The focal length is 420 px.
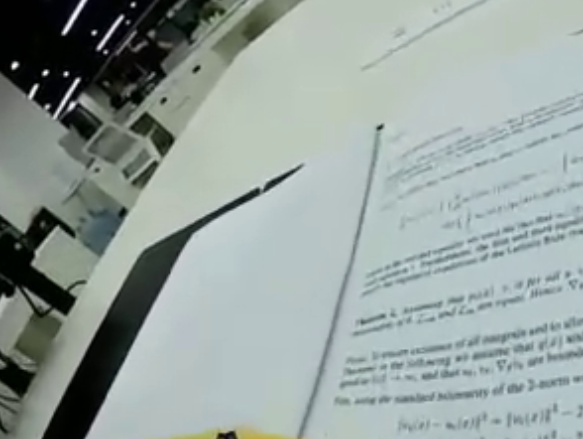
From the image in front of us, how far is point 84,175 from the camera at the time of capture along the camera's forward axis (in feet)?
11.77

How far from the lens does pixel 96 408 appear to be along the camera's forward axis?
0.24m

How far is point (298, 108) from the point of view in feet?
1.16

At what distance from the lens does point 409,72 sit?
251mm

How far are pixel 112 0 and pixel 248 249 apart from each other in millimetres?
5760

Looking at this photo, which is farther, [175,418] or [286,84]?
[286,84]

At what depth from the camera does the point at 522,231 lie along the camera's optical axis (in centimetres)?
10.9

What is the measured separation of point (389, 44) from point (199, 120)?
0.47 m

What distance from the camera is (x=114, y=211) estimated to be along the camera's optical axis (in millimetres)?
3748

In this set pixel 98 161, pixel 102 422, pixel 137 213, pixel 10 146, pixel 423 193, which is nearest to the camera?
pixel 423 193

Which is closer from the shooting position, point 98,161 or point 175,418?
point 175,418

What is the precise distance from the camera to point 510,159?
5.09 inches

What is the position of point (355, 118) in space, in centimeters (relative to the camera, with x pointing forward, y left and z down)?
(26.2, -4.2, -6.4)

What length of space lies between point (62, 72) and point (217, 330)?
5670mm

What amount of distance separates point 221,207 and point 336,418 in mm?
233

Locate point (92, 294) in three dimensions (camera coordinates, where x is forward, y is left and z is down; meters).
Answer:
(0.459, 0.239, 0.090)

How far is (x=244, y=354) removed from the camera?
0.17 meters

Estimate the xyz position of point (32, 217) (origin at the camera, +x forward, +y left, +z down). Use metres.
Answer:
(3.727, 2.641, -0.060)

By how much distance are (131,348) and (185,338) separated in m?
0.08

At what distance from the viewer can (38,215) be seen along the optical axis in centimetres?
371.0

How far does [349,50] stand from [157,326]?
0.944ft

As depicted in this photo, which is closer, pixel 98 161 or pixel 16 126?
pixel 98 161

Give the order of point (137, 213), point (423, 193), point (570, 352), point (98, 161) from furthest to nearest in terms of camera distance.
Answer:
point (98, 161), point (137, 213), point (423, 193), point (570, 352)
